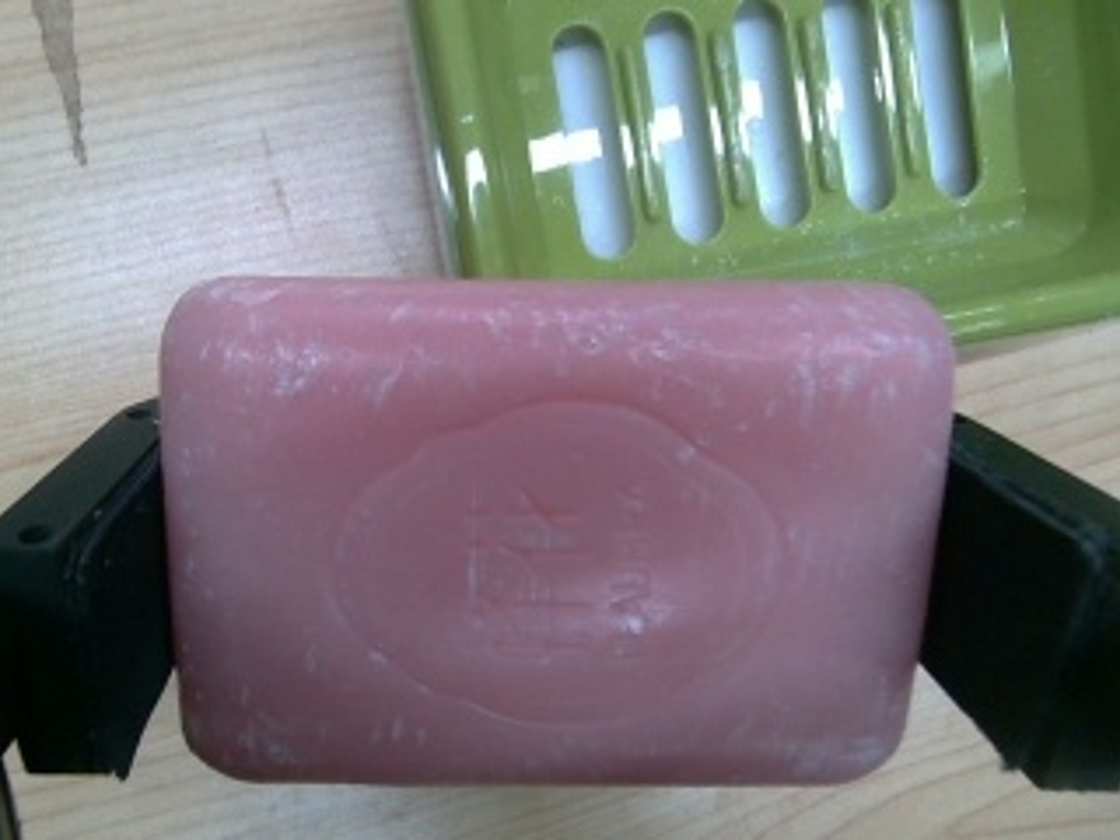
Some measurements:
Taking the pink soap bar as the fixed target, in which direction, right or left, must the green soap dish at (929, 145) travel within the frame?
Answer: left
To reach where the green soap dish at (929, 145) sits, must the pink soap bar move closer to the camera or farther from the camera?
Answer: farther
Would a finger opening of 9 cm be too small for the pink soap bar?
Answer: no
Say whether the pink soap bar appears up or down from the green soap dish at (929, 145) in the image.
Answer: down
